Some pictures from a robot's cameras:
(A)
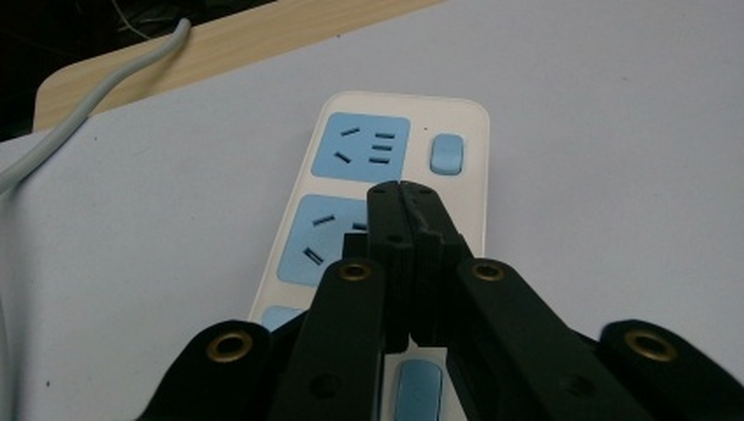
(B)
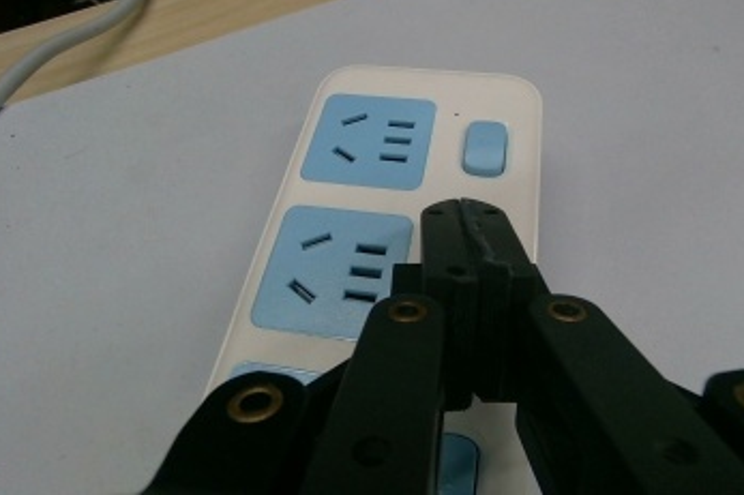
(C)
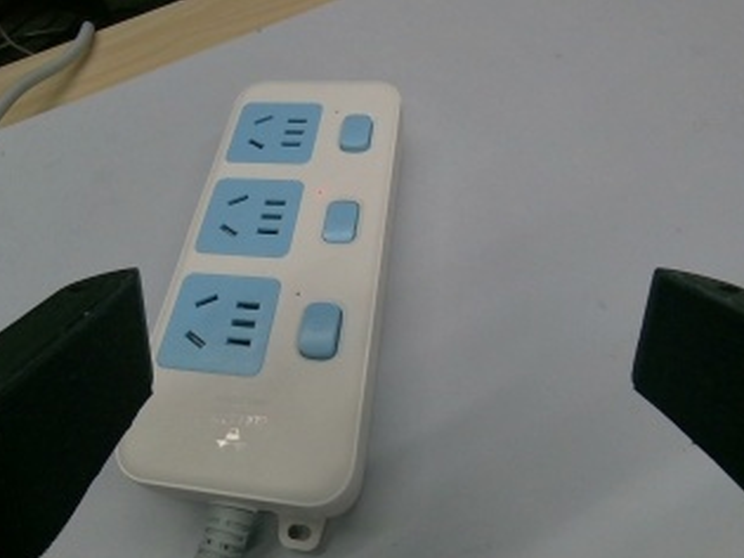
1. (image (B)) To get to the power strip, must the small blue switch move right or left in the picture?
Left.
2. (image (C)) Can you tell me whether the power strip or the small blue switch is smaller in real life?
The small blue switch.
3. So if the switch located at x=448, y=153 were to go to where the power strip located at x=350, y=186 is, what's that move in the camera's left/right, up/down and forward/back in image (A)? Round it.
Left 4 cm, down 1 cm, back 0 cm.
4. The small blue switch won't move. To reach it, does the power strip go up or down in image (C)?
Up.
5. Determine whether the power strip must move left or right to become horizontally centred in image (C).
Right.
